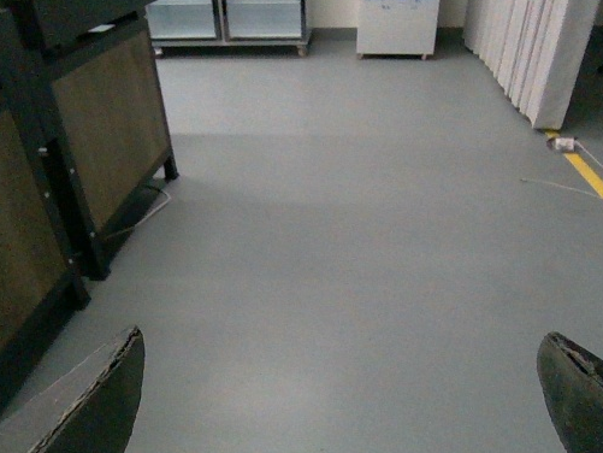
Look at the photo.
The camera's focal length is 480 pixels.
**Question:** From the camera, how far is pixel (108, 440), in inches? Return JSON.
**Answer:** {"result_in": 3.2}

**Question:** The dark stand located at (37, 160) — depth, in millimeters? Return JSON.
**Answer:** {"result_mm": 1090}

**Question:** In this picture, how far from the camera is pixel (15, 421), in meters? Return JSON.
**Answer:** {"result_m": 0.069}

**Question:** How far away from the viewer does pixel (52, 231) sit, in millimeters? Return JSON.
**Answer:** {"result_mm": 1142}

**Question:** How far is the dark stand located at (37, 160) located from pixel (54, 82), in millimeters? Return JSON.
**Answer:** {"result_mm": 201}

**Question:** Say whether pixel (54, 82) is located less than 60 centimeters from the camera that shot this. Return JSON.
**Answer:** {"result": false}

